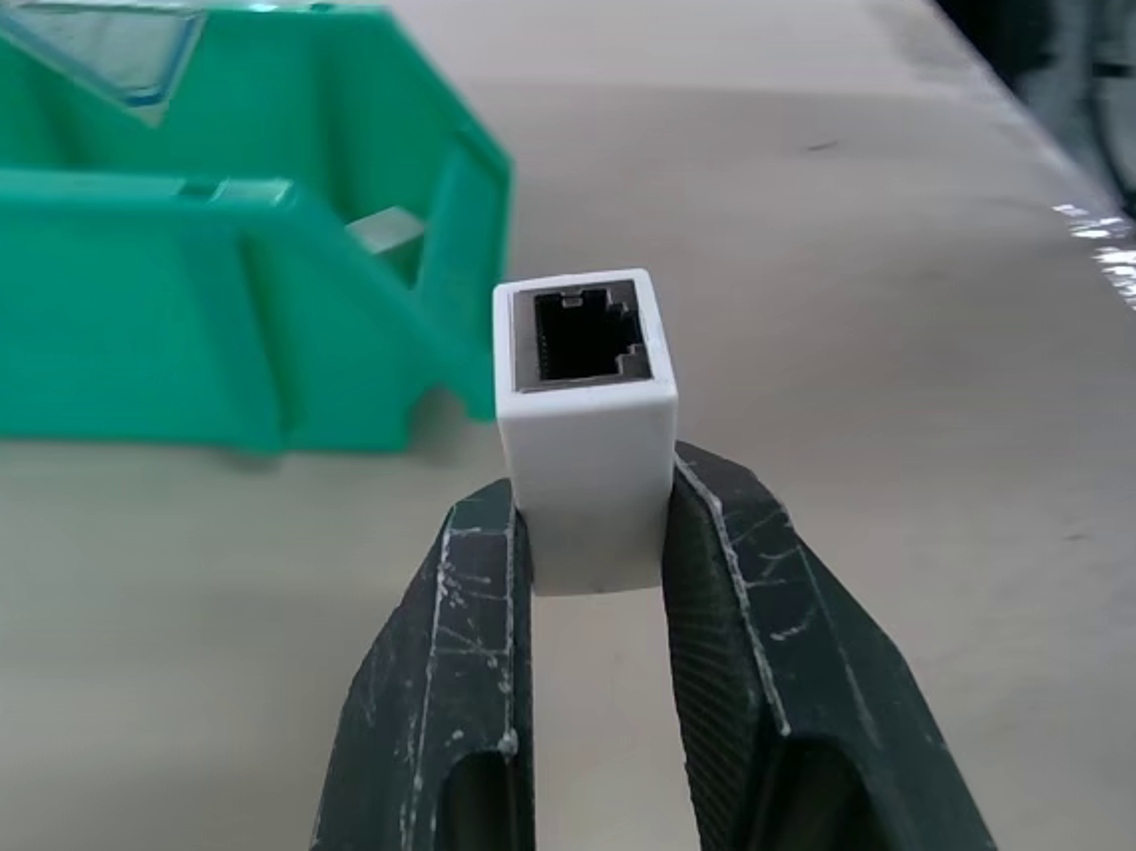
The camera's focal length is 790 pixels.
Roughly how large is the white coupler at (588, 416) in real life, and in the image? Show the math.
Actual span ~ 3.8 cm
Opposite edges: (575, 274), (604, 591)
Span in the image = sqrt((604 - 575)**2 + (591 - 274)**2) = 318 px
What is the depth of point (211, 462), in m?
0.192
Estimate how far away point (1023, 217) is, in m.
0.289
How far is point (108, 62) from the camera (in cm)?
22.2
